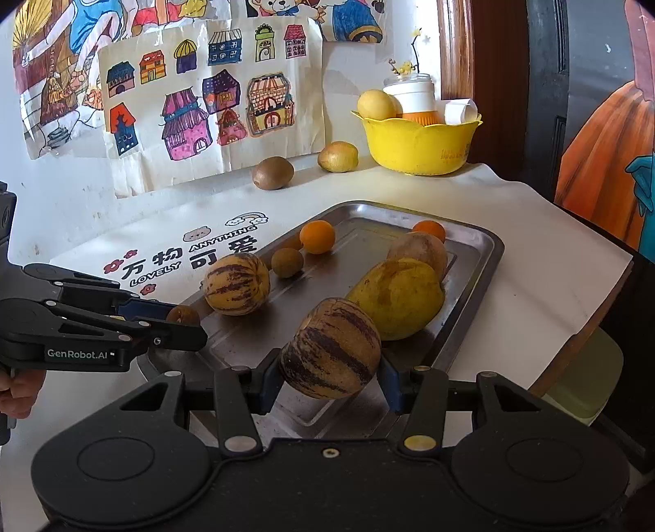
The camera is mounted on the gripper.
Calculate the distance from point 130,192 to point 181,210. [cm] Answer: around 9.1 centimetres
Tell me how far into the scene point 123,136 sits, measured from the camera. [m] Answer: around 0.355 metres
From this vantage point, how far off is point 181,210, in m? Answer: around 0.440 metres
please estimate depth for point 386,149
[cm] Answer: around 44.1 centimetres
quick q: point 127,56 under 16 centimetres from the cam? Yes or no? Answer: no
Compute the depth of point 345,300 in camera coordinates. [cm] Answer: around 13.5 centimetres
